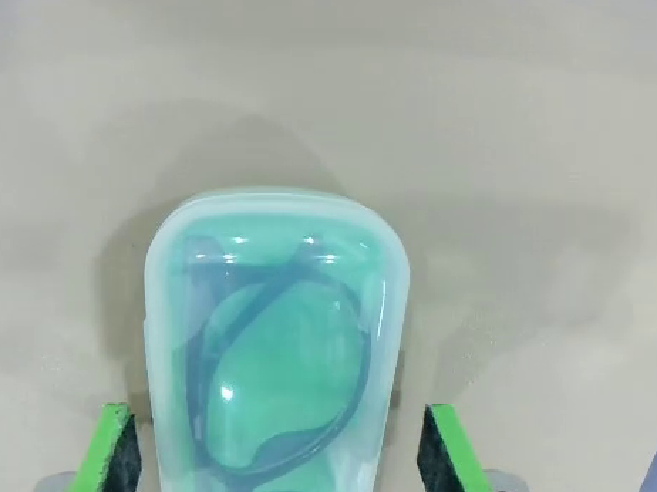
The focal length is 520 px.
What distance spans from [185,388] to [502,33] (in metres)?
0.127

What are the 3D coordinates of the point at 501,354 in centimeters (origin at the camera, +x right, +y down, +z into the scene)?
(5.6, 3.4, 15.8)

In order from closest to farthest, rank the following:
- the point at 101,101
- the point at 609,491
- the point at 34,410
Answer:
the point at 101,101
the point at 34,410
the point at 609,491

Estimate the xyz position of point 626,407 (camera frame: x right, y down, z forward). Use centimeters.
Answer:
(12.1, 6.3, 17.7)

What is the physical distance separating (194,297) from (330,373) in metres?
0.040

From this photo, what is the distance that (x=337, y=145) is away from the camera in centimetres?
13.0

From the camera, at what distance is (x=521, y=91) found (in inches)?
5.21

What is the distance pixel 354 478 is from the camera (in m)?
0.141

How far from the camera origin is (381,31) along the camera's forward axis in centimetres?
12.3

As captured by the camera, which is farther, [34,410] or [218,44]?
[34,410]

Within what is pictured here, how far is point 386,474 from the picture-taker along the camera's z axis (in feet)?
0.548

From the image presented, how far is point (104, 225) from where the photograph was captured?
0.127m

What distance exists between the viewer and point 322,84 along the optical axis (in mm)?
125

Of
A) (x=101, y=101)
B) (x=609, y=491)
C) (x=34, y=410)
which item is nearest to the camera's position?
(x=101, y=101)

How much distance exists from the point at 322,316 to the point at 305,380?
0.018 meters

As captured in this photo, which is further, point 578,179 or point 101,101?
point 578,179

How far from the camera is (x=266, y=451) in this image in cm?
13.3

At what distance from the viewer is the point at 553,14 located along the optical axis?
127 mm

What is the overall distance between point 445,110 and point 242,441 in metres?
0.104

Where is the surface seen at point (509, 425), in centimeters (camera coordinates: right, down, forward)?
(6.5, 6.3, 16.8)

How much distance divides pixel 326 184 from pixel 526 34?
0.231ft

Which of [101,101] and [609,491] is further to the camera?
[609,491]

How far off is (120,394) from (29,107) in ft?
0.287
